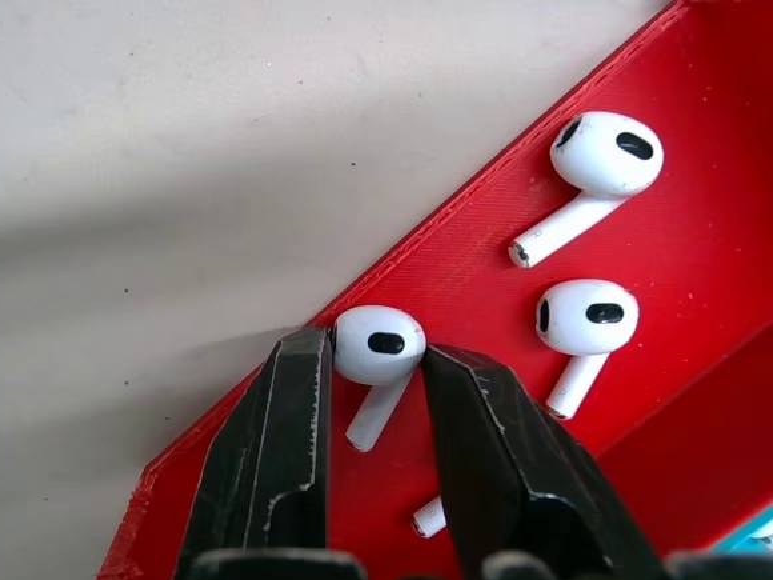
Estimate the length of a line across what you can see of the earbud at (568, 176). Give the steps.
Actual span ~ 1.6 cm
Endpoints: (550, 150), (600, 221)
Span in pixels = sqrt((600 - 550)**2 + (221 - 150)**2) = 87 px
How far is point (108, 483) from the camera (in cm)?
10.9
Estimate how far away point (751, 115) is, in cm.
9.7
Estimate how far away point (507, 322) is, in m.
0.11
